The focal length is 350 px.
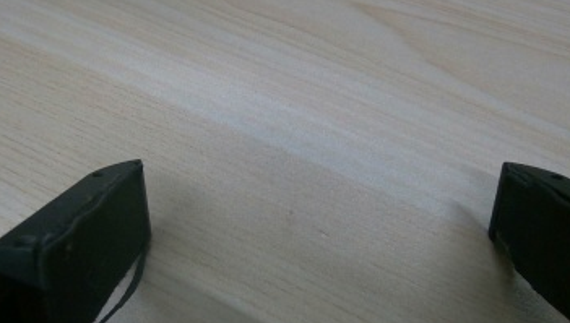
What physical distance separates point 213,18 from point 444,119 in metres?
0.091

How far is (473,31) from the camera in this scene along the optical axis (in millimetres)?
130

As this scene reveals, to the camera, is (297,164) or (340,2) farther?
(340,2)

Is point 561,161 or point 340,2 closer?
point 561,161

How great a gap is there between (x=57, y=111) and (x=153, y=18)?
0.049m

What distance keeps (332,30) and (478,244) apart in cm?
8.7

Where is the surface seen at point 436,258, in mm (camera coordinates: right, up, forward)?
(41, -26, 95)

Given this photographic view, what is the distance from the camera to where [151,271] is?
95 millimetres

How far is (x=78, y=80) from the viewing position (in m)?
0.121

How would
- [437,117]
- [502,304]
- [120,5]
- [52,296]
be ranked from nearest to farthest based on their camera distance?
1. [52,296]
2. [502,304]
3. [437,117]
4. [120,5]

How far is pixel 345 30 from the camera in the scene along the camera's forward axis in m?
0.130

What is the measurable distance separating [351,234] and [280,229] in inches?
0.78

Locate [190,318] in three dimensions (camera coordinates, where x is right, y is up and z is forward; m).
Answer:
(-0.024, -0.040, 0.090)

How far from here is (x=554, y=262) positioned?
69mm

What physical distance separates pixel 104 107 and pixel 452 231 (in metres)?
0.114

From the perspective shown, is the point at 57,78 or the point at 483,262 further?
the point at 57,78

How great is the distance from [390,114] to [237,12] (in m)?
0.071

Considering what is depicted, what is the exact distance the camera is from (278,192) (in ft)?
0.341

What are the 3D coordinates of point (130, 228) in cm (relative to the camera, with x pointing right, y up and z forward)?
(-3.2, -1.4, 7.4)

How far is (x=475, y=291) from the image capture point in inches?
3.62

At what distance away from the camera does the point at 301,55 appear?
0.125 meters

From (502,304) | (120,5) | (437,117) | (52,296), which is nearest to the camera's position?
(52,296)

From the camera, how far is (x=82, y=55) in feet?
0.414
